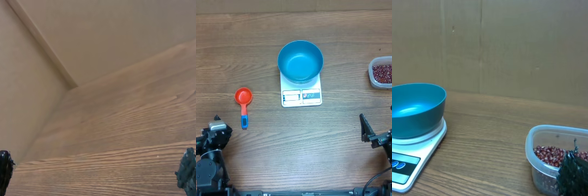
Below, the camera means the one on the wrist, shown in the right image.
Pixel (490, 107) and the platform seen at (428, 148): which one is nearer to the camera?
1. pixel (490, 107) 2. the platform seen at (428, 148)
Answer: 2
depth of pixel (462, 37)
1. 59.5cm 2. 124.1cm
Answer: 1
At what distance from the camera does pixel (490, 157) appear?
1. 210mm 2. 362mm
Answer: 2
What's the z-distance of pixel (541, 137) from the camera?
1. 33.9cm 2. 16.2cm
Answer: 1
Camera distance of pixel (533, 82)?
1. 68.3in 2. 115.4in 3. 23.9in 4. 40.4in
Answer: 3
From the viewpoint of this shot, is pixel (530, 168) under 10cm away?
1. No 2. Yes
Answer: 1
